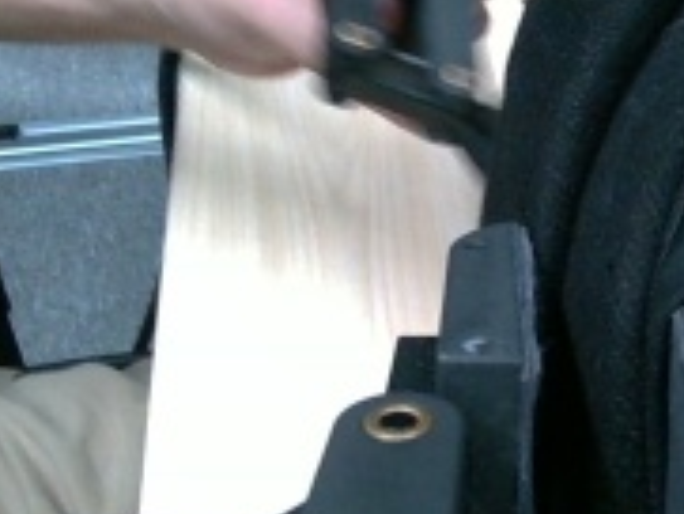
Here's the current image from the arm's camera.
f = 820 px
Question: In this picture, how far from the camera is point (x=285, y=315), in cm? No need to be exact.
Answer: 31 cm

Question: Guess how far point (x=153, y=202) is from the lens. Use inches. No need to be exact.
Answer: 48 in

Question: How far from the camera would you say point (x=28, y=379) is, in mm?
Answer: 435 mm

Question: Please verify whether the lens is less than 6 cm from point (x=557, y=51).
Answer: no

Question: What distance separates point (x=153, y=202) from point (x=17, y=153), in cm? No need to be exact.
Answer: 23 cm

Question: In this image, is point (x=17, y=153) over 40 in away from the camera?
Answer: yes

